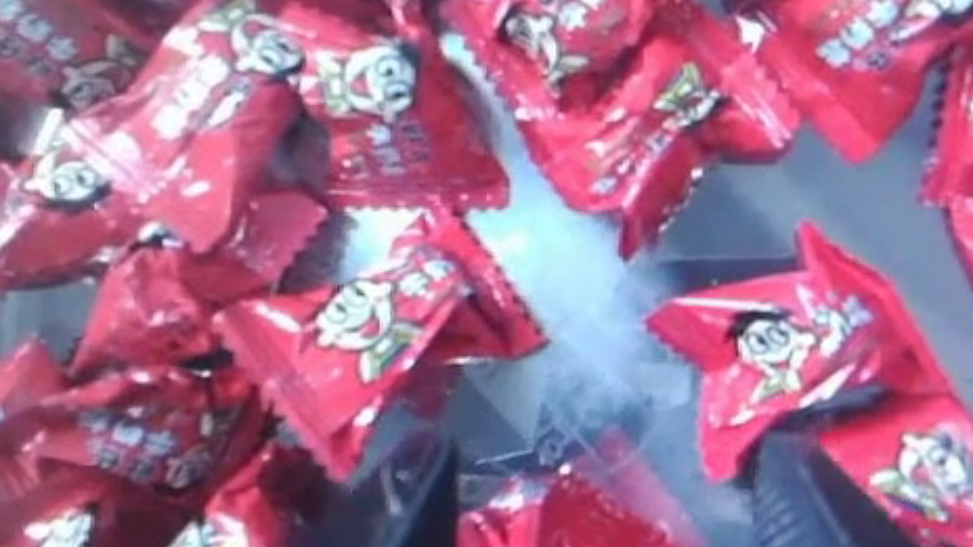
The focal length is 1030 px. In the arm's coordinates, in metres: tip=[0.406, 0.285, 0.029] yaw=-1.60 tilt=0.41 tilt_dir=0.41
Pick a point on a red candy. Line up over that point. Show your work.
Red candy: pixel (779, 344)
Spot straight below the gripper: (654, 443)
Error right in the picture ≈ 0.019 m
Error up in the picture ≈ 0.018 m
Picture right, in the arm's axes = (cos(yaw), sin(yaw)) = (cos(-1.60), sin(-1.60)) = (-0.029, -1.000)
Picture up, in the arm's axes = (-sin(yaw), cos(yaw)) = (1.000, -0.029)
Move = error right · picture right + error up · picture up = 0.019 · (-0.029, -1.000) + 0.018 · (1.000, -0.029) = (0.017, -0.020) m
New position = tip + move = (0.406, 0.285) + (0.017, -0.020) = (0.423, 0.265) m
Length of the move = √(0.017² + (-0.020)²) = 0.026 m
Lined up before the move (within 0.02 m)? 0.026 ≥ 0.02, so no
